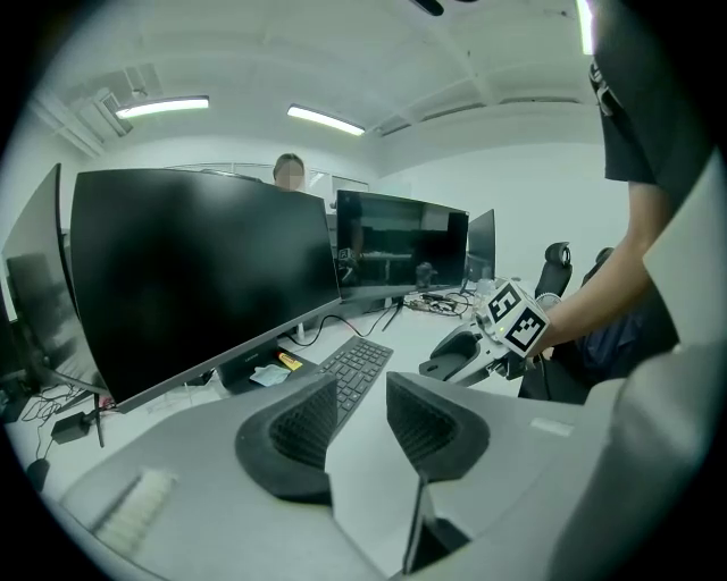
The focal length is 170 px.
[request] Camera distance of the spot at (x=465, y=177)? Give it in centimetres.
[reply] ~224.2 cm.
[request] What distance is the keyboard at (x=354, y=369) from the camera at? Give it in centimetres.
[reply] ~38.6 cm.
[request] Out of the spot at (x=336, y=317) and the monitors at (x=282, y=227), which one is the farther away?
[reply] The spot at (x=336, y=317).
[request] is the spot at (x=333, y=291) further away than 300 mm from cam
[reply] Yes.
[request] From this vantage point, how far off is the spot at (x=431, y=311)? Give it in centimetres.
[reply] ~74.3 cm.
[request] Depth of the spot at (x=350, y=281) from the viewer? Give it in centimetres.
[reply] ~56.9 cm.
